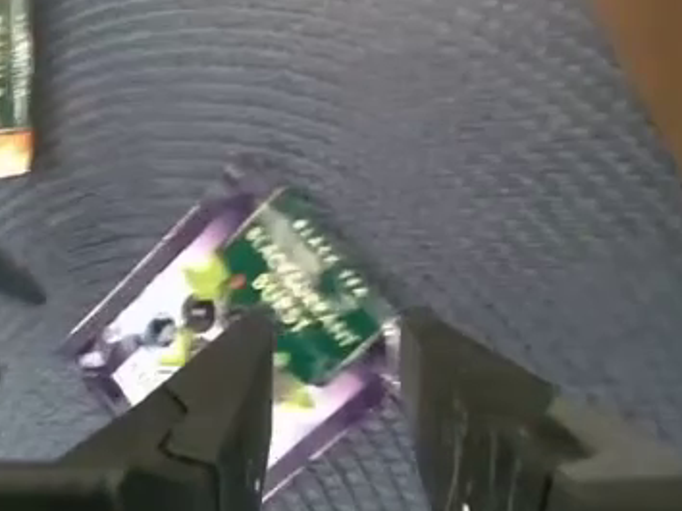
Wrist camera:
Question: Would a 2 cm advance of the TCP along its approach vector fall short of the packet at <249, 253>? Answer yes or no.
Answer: Yes

